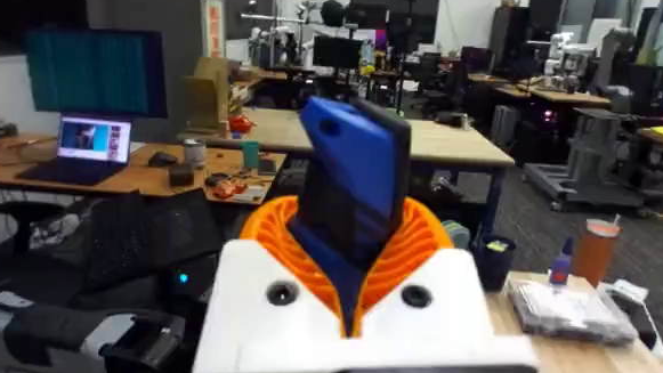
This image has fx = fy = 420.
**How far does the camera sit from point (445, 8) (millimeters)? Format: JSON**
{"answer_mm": 6083}

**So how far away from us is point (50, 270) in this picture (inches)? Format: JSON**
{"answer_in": 64.4}

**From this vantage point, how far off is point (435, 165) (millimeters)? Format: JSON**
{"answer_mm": 2298}

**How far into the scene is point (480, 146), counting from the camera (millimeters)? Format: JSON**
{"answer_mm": 2513}

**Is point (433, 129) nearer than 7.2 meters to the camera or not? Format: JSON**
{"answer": true}

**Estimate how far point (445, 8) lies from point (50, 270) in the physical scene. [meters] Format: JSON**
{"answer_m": 6.009}

